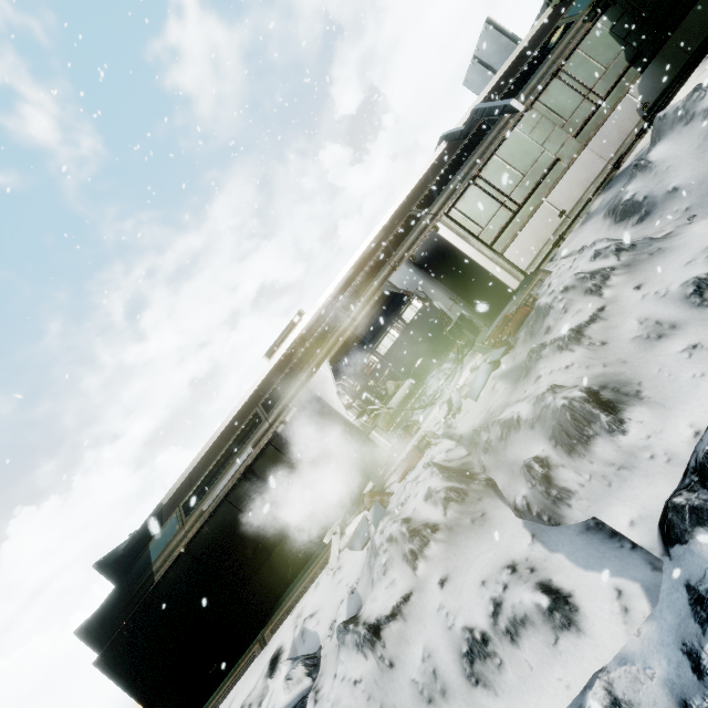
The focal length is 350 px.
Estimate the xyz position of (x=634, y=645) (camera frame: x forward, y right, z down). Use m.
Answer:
(2.80, 2.22, 2.31)

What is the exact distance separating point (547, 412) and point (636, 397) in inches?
37.2

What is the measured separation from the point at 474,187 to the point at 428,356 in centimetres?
769

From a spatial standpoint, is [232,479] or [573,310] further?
[232,479]

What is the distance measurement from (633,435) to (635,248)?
3.54 m

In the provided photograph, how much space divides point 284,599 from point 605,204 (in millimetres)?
11975

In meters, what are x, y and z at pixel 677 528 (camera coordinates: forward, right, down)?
(3.00, 2.75, 1.48)

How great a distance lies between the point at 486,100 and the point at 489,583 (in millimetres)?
14233

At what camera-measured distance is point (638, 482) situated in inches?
144

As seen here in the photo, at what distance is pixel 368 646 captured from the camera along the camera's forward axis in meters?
4.39

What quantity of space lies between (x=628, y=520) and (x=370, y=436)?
6.02m

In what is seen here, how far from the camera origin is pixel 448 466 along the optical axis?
5996 mm

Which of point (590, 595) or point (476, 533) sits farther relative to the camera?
point (476, 533)

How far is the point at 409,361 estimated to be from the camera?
17391mm

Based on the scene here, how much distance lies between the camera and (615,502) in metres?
3.71

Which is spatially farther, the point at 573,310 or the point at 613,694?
the point at 573,310

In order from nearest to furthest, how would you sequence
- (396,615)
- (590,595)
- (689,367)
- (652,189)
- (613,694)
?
(613,694) < (590,595) < (689,367) < (396,615) < (652,189)

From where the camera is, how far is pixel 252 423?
14.2 m

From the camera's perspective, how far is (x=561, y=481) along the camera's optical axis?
163 inches

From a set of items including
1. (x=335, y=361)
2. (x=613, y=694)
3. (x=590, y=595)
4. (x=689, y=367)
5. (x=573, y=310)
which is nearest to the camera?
(x=613, y=694)

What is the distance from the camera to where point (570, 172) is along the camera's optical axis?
361 inches

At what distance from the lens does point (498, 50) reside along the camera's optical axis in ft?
53.0

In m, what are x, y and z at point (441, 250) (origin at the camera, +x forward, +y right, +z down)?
(9.27, 2.30, -2.71)
